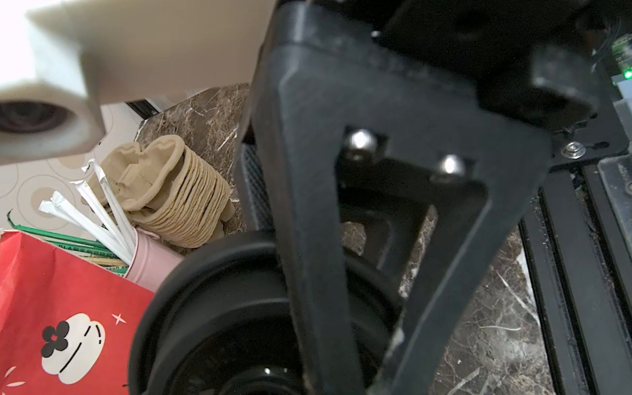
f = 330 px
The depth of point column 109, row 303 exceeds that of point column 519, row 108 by 14.7 cm.
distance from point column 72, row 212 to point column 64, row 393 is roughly 25.1 cm
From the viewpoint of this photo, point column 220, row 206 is 42.6 cm away.
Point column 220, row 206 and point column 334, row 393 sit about 38.6 cm from each other.
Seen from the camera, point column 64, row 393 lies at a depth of 18.0 cm.
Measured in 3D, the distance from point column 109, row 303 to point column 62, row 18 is 21.7 cm.
